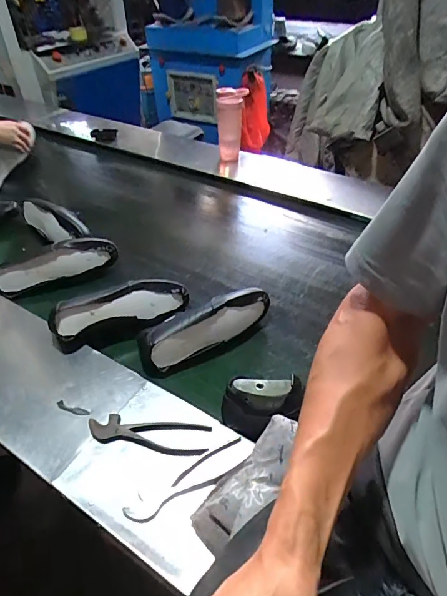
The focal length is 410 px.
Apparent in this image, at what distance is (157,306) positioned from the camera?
2.810 feet

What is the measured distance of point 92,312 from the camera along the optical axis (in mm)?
803

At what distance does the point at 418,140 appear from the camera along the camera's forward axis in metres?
1.465

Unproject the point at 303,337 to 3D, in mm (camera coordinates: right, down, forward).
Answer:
(175, 86, 886)

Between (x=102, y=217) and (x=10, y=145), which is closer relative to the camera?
(x=10, y=145)

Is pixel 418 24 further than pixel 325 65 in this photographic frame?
No

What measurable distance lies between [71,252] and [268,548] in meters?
0.831

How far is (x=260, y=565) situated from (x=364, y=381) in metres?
0.162

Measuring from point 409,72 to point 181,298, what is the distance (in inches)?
44.85

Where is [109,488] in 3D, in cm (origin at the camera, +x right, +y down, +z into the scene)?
(-17.2, 28.7, 61.4)

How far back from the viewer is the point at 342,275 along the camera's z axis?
1013 mm

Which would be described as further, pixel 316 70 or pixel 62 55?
pixel 62 55

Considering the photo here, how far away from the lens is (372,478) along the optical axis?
406 mm

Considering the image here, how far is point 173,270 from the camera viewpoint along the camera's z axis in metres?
1.075

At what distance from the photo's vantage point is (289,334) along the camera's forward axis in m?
0.891

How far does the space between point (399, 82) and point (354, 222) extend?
2.022 ft

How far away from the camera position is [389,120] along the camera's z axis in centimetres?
146.0

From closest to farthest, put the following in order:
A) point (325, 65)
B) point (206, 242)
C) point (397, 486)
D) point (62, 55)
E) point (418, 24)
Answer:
point (397, 486), point (206, 242), point (418, 24), point (325, 65), point (62, 55)

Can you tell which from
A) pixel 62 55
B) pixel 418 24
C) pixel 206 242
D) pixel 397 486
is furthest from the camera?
pixel 62 55

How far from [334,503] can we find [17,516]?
3.463ft

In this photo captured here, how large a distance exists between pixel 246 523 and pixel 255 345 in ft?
1.358

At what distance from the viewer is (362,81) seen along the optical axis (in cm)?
153.1

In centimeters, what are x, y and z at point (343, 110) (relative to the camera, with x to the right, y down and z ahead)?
(46.0, -71.9, 156.6)
